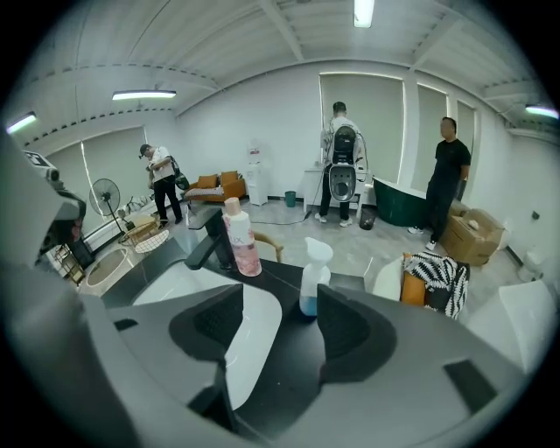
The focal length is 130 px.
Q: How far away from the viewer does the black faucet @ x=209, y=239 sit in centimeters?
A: 31.3 cm
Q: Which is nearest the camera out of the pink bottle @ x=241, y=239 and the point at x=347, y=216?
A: the pink bottle @ x=241, y=239
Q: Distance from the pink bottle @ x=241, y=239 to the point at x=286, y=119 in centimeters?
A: 266.1 cm
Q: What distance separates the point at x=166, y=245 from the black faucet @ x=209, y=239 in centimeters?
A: 37.3 cm
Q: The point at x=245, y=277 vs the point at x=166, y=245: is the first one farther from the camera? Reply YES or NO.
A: NO
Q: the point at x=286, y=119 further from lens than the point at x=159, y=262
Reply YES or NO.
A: YES
